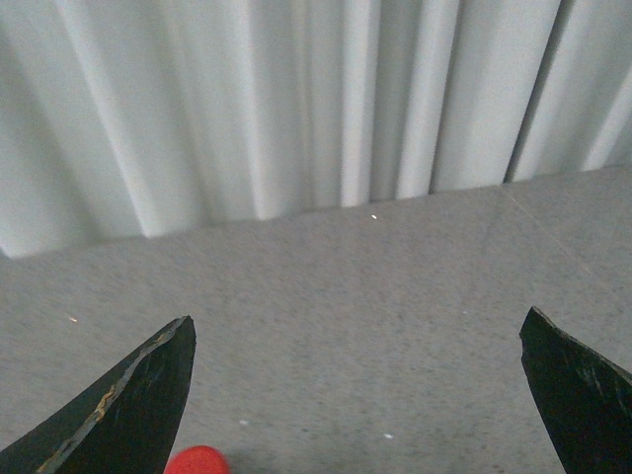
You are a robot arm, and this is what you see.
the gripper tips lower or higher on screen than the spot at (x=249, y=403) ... higher
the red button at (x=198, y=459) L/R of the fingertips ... left
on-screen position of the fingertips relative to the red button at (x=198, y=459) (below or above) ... above
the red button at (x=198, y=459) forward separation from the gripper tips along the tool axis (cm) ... 5
